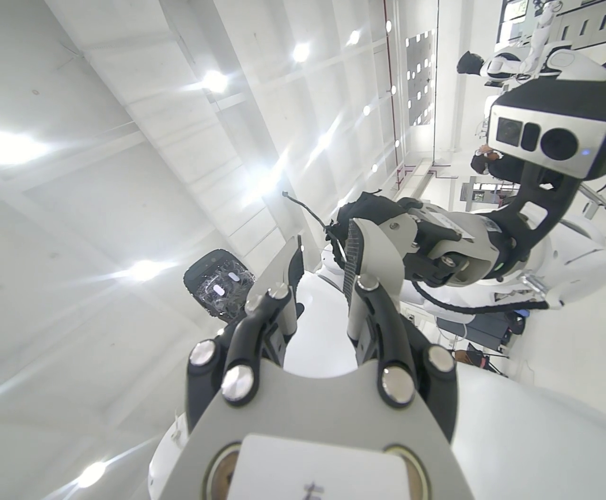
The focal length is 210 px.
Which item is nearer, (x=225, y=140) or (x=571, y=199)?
(x=571, y=199)

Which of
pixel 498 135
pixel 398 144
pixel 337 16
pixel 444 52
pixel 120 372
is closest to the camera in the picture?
pixel 498 135

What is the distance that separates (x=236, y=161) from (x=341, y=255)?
3.81 meters

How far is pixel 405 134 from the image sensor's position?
261.78 inches

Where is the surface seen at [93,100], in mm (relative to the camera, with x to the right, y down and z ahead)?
(-2656, -1554, 2455)

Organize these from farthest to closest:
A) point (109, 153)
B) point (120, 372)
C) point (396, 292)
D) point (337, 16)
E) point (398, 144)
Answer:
point (398, 144) > point (337, 16) > point (120, 372) > point (109, 153) > point (396, 292)

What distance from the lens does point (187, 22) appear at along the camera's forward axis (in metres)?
2.88

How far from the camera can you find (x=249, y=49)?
3.27 m

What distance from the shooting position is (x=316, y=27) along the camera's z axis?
3925 mm

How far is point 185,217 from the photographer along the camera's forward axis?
3304 mm

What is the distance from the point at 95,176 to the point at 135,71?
1334mm

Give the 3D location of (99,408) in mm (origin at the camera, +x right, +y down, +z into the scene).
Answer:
(-3133, 2475, 2964)

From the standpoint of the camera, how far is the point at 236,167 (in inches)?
137.70

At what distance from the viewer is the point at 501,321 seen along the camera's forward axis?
3960 millimetres

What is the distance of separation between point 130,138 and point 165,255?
1637 millimetres

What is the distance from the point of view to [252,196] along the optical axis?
12.516 feet

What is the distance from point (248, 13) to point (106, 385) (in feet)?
19.00

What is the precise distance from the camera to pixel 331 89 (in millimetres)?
4479

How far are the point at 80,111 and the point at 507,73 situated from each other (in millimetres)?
4500

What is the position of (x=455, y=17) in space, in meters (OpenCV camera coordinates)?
(2.950, -4.756, 4.637)

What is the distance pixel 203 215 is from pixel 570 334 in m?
5.06

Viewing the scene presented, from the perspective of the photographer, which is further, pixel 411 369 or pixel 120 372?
pixel 120 372

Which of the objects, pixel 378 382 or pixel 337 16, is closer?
pixel 378 382
